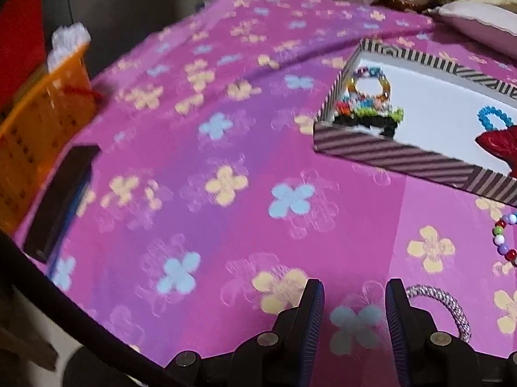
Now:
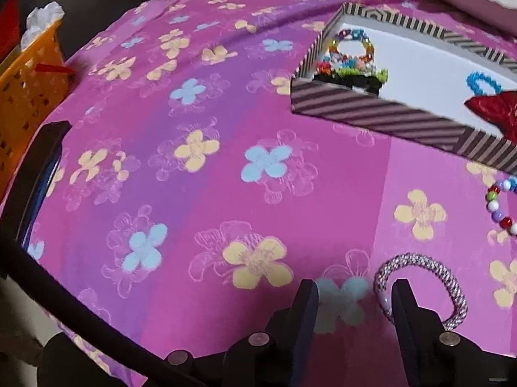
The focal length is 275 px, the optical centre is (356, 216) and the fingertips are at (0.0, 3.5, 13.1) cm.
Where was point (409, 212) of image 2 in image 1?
[420, 247]
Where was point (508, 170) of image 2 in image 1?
[515, 204]
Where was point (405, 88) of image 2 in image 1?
[420, 129]
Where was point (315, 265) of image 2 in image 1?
[334, 294]
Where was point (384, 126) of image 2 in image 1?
[399, 166]
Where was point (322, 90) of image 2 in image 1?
[343, 133]
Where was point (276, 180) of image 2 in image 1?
[301, 216]
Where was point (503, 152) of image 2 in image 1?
[510, 188]
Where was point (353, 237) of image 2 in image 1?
[369, 269]
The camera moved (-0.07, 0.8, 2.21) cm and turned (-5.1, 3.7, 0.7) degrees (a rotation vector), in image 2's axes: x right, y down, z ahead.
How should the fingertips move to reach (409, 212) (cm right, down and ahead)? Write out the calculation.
Same point in image 1: (420, 247)
Lens distortion: small
Without the rotation = (420, 247) rotated by (5.1, -3.7, -0.7) degrees = (401, 221)
Disparity in y = 221 − 212 = 9 px, too small to triangulate
Depth ≈ 20.0 cm
Right of the camera = (x − centre x) × depth / focal length = (409 − 356) × 20.0 / 275 = 3.9 cm
Down from the camera = (y − centre y) × depth / focal length = (212 − 216) × 20.0 / 275 = -0.3 cm
From the fingertips = (right, down, depth) − fingertips = (3.9, -0.3, 20.0) − (0.0, 3.5, 13.1) = (3.9, -3.8, 6.9) cm
Between the fingers? no
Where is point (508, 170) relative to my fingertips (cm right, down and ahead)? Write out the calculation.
Same point in image 1: (515, 204)
Lens distortion: too large to triangulate
Depth ≈ 23.8 cm
Right of the camera ≈ 15.0 cm
Down from the camera ≈ -4.5 cm
From the fingertips = (right, down, depth) − fingertips = (15.0, -4.5, 23.8) − (0.0, 3.5, 13.1) = (15.0, -8.0, 10.7) cm
Between the fingers? no
